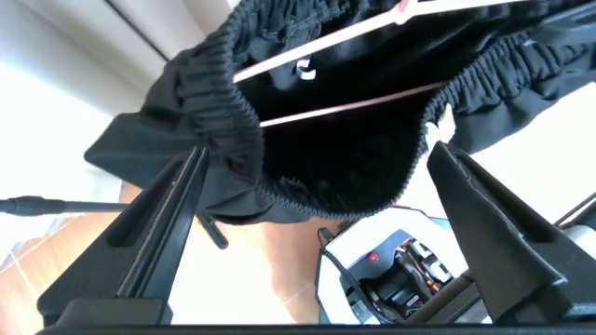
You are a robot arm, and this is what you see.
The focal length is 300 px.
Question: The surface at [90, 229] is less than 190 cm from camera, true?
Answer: yes

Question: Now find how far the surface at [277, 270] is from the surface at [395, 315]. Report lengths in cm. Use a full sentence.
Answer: As the crow flies, the surface at [395, 315] to the surface at [277, 270] is 50.3 cm.

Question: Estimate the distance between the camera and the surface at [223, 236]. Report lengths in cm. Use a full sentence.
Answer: From the viewpoint of this photo, the surface at [223, 236] is 126.3 cm away.

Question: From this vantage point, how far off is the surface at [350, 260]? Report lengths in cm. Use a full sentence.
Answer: From the lens, the surface at [350, 260] is about 95.4 cm away.

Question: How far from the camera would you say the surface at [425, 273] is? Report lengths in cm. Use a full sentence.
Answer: From where the picture was taken, the surface at [425, 273] is about 92.7 cm away.

